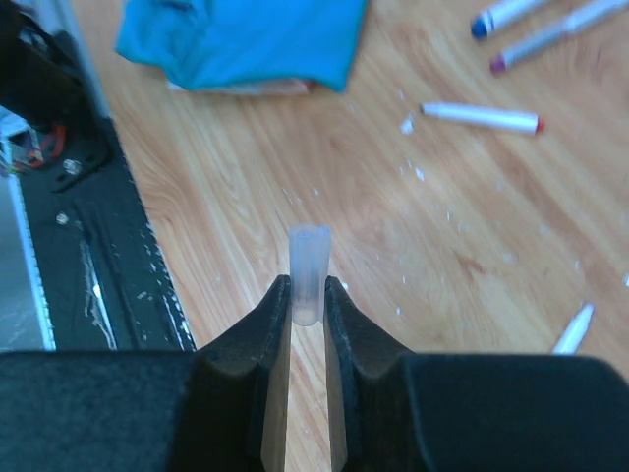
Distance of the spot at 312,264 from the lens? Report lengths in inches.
5.4 inches or so.
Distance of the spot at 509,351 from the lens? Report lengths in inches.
9.2 inches or so.
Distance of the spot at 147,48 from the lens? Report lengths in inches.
13.7 inches or so.
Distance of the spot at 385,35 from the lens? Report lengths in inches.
12.6 inches or so.
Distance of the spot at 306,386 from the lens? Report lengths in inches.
10.3 inches or so.
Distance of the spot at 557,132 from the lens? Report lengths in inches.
10.3 inches or so.
